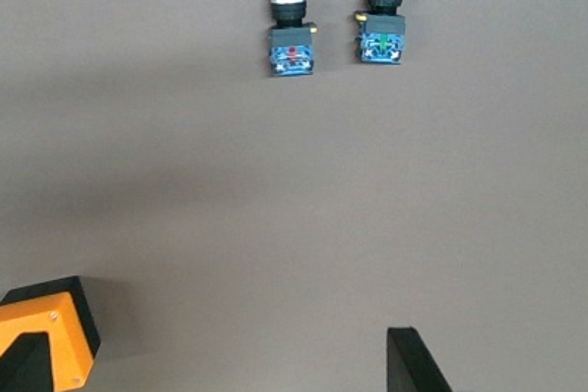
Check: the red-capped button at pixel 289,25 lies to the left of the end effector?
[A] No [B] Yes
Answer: [A]
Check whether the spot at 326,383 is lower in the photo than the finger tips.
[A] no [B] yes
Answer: [B]
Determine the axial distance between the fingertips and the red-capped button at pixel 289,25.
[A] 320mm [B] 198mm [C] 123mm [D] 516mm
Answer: [A]
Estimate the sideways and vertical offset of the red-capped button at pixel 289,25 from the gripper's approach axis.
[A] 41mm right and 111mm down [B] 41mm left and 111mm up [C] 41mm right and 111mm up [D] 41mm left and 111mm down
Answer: [C]
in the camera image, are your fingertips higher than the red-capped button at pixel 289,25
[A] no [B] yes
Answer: [A]
